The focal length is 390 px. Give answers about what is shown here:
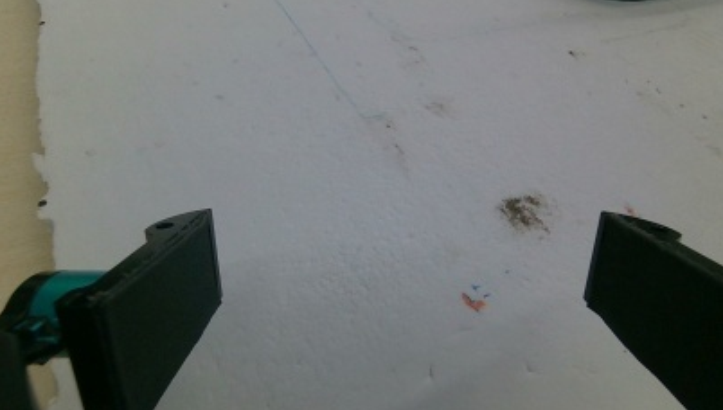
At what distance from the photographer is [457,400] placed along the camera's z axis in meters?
0.124

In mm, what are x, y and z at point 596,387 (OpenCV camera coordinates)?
(80, 62, 132)

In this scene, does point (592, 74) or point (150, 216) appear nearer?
point (150, 216)

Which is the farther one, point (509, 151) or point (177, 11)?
point (177, 11)

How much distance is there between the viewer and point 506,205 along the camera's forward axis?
17.5 cm

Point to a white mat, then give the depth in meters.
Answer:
(369, 169), 0.176 meters

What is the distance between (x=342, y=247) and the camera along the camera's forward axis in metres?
0.151

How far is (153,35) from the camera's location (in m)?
0.214

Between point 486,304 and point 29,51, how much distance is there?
0.253 meters

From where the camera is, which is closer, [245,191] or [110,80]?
[245,191]

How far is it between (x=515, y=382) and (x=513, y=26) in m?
0.246

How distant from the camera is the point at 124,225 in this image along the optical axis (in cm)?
14.4

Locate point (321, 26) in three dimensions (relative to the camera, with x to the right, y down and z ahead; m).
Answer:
(-0.025, -0.112, 0.242)

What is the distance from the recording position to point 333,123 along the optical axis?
0.191m

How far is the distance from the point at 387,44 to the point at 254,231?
0.153m

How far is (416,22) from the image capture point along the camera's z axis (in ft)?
0.855

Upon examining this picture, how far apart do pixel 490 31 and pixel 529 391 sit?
231 millimetres

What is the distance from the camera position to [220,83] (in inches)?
7.76
